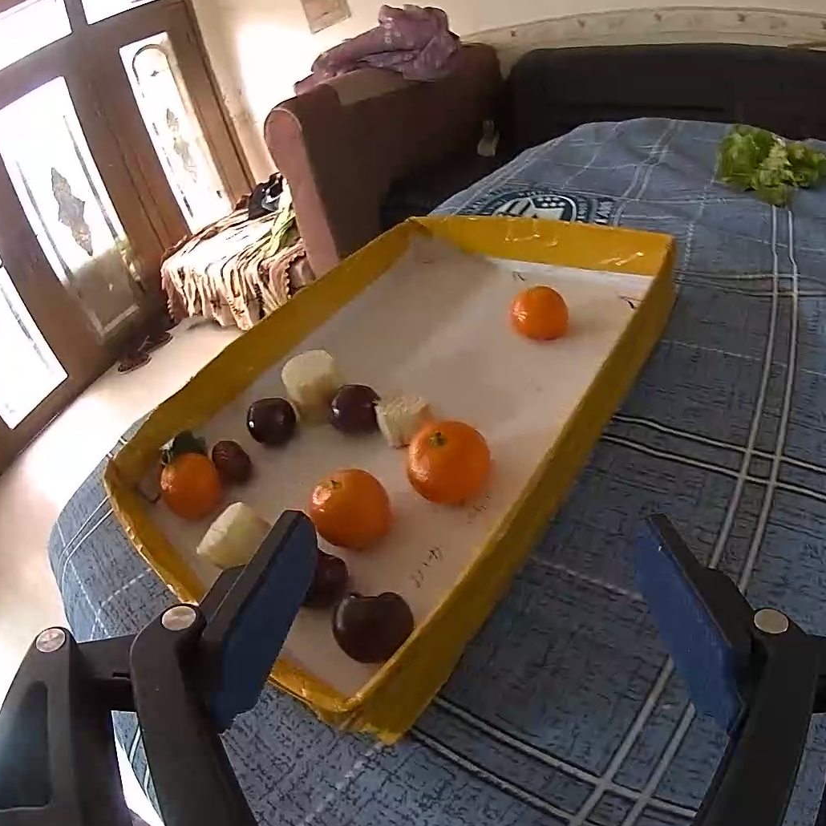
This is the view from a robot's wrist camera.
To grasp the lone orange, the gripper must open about 4 centimeters.
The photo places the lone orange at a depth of 28 centimeters.
